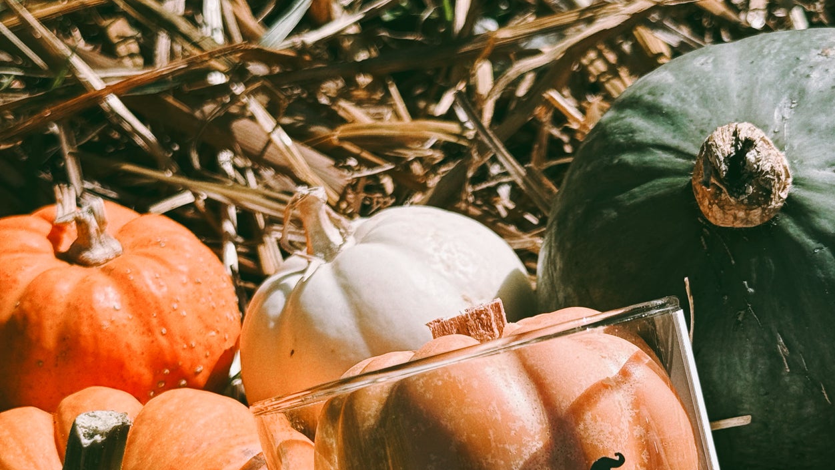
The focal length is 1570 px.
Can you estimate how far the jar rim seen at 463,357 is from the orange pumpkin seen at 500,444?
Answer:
roughly 1.8 cm
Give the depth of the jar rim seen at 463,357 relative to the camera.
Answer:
roughly 30.5 cm
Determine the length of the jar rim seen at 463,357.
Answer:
roughly 8.7 cm
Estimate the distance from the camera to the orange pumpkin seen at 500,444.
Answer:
roughly 30.6 cm
